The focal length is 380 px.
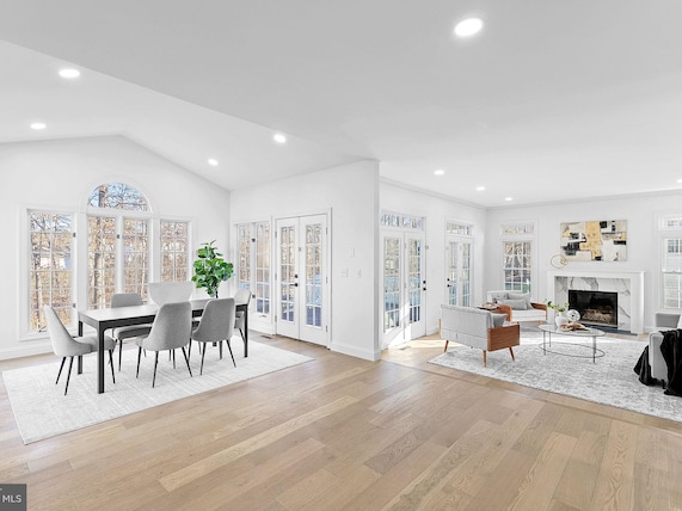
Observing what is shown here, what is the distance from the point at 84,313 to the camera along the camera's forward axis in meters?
4.03

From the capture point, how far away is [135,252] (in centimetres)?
599

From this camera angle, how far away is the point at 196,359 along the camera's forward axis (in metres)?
4.76

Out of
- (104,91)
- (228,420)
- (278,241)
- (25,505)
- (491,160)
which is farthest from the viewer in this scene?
(278,241)

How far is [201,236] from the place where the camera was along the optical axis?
266 inches

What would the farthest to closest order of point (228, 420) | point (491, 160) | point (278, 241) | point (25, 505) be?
point (278, 241)
point (491, 160)
point (228, 420)
point (25, 505)

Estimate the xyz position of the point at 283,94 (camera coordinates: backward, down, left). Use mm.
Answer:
(-2957, -1256, 453)

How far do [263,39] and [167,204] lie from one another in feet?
15.8

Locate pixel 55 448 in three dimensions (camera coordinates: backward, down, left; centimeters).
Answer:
(-260, 136, 202)

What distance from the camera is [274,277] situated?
637 cm

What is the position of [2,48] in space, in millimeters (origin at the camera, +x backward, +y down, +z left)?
(-2549, -1440, 2353)

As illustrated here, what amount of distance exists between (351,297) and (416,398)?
1.84m

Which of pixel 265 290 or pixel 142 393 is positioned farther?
pixel 265 290

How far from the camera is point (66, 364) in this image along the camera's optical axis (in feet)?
14.9

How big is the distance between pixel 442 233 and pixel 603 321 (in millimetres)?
3633

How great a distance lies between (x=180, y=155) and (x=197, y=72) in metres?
3.84

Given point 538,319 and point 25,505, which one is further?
point 538,319

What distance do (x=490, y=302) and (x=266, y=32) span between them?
6.66 meters

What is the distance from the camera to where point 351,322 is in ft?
17.1

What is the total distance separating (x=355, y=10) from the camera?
1.92m

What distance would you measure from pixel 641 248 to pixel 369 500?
7494mm

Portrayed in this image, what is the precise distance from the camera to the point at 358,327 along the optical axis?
511cm

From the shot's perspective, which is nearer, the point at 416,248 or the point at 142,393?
the point at 142,393
